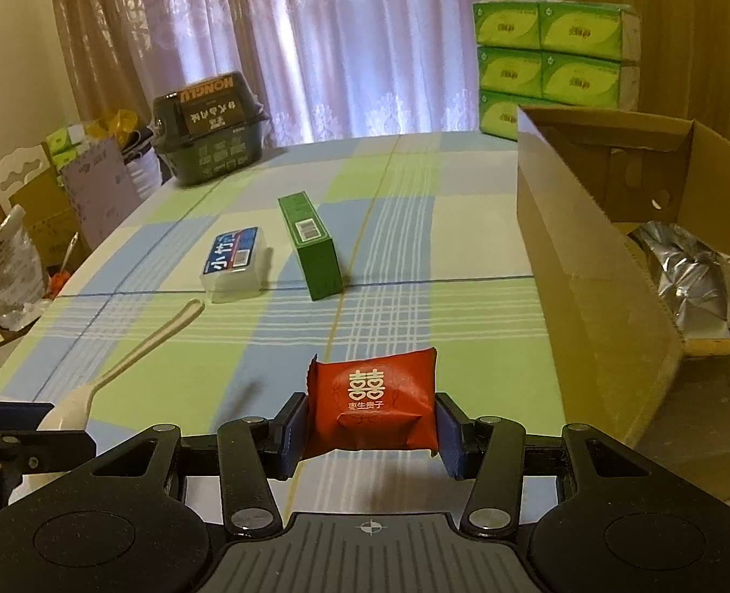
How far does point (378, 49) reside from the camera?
52.04 inches

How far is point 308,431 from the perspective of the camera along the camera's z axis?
13.1cm

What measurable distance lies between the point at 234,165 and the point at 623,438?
27.69 inches

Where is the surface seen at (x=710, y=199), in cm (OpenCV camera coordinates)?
(35.4, -10.2, 29.6)

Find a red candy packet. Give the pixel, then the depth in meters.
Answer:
(371, 396), 0.136 meters

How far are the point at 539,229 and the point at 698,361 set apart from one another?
224mm

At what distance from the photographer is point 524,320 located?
0.299m

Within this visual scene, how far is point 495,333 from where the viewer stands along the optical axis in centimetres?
29.2

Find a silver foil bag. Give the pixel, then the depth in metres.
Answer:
(697, 277), 0.203 metres

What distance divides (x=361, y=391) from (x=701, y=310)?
8.35 inches

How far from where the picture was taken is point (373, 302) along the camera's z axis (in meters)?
0.343

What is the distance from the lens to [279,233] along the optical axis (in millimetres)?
467

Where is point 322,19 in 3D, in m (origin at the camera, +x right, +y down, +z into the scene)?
(-0.162, -1.042, 1.264)

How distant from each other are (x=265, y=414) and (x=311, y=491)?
7.0 centimetres

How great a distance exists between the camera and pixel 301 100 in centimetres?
146.6

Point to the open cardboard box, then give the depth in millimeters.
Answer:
(587, 266), 179 millimeters

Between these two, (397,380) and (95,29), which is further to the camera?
(95,29)

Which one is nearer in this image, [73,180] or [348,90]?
[73,180]

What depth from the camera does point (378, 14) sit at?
123.4cm

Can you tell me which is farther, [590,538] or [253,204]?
[253,204]

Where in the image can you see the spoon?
(143, 346)
